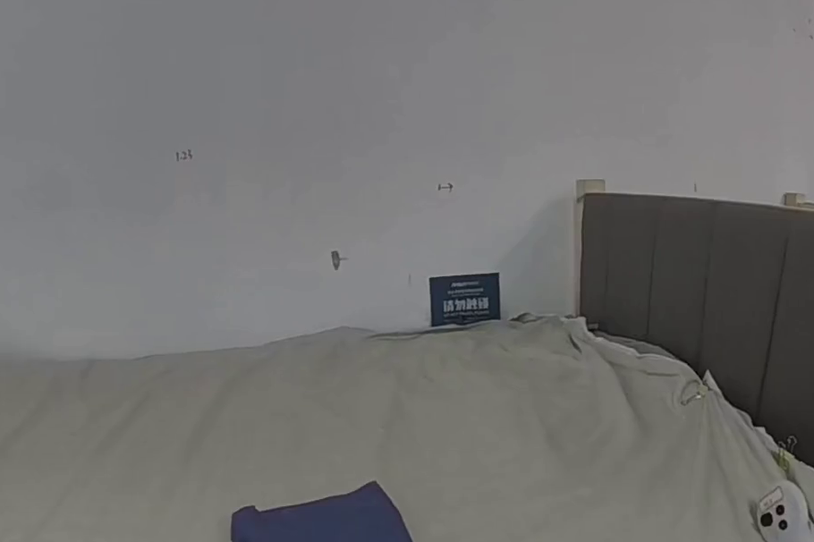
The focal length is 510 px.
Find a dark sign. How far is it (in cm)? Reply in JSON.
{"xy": [462, 300], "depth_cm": 122.4}
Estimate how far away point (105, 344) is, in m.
1.226
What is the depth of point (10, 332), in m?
1.210
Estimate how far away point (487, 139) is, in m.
1.124
